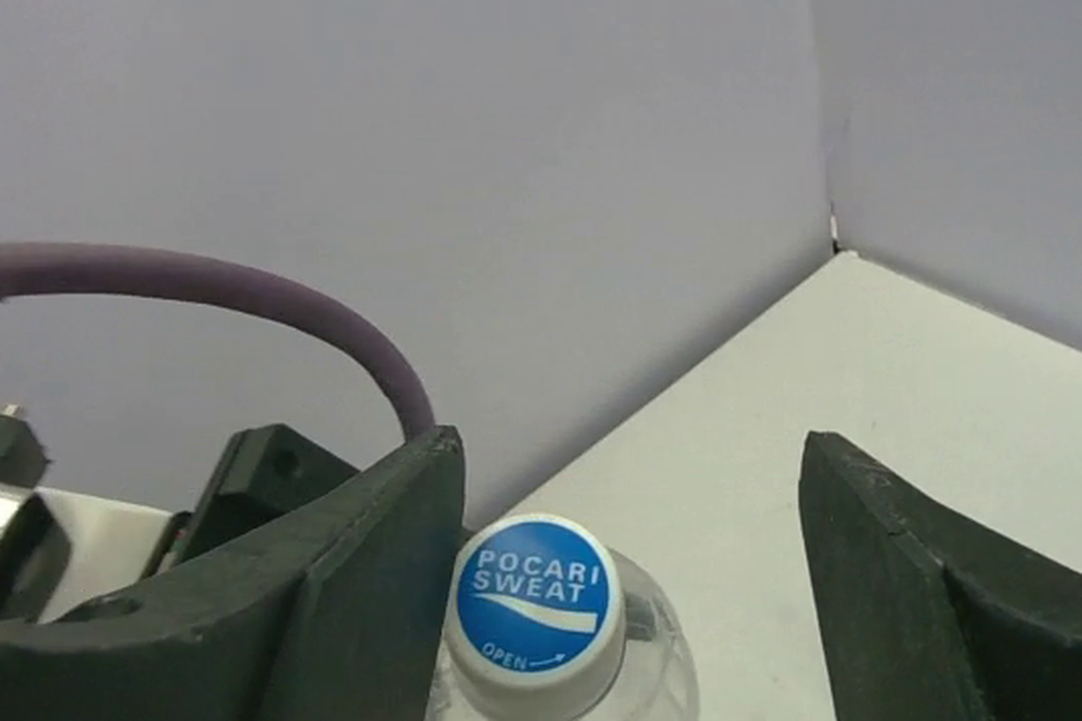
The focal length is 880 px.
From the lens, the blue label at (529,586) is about 14.2 centimeters away.
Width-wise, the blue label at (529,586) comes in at 2.4 centimeters.
